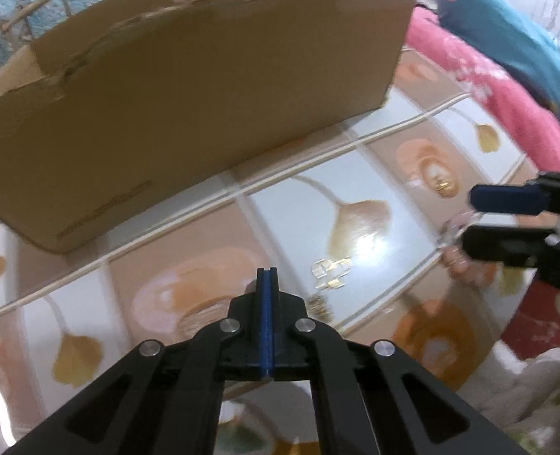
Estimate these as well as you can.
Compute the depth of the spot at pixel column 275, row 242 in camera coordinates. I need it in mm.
Looks like 142 millimeters.
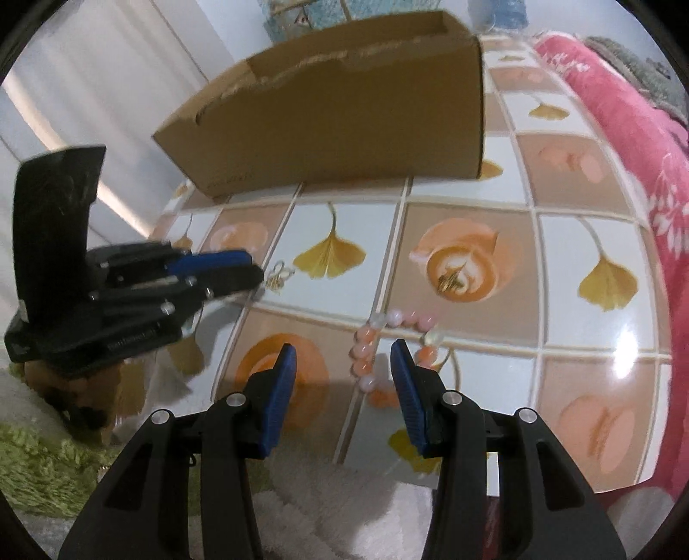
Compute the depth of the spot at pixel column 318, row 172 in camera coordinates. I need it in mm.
Looks like 216 millimeters.
